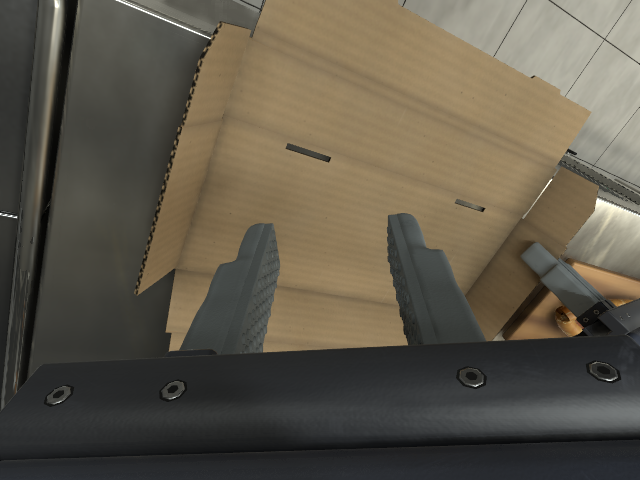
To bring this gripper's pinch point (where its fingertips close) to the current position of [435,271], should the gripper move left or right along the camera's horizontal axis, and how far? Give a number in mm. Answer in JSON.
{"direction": "right", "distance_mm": 28}

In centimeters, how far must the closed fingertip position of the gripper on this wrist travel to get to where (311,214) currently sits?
18.1

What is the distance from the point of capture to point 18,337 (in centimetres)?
33.8

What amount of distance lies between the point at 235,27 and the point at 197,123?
0.192ft

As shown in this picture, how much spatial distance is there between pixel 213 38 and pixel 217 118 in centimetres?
5.9

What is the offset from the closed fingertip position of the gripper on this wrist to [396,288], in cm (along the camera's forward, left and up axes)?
(-2.7, -2.1, -1.6)

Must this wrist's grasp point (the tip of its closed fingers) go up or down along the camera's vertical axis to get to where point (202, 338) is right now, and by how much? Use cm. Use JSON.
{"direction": "down", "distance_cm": 2.4}

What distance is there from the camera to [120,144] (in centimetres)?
27.7

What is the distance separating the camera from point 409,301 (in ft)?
0.368

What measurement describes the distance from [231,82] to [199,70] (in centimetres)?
4.2

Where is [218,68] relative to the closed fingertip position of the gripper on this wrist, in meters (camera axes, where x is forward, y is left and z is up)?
(0.076, 0.064, 0.100)

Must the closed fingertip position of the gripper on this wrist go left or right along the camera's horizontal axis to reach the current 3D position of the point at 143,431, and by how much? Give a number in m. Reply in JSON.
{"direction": "left", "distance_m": 0.032}

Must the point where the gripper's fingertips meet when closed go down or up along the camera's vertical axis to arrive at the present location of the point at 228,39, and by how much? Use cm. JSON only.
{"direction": "up", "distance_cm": 11.4}

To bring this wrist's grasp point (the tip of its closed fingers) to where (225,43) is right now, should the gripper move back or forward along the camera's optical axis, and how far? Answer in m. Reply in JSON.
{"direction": "forward", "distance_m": 0.069}

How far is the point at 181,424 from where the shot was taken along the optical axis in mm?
65

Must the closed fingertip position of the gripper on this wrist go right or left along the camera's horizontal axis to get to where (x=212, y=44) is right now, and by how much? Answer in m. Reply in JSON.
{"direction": "left", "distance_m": 0.062}

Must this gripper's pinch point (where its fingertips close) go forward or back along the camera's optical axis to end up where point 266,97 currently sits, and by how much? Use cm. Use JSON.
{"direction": "forward", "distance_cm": 11.7}

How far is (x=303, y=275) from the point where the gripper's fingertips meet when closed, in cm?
21.6

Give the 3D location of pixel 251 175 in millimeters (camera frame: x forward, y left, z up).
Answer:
(309, 51, 48)

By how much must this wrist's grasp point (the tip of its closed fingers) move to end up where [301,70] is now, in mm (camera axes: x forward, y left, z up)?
(114, 17, 114)
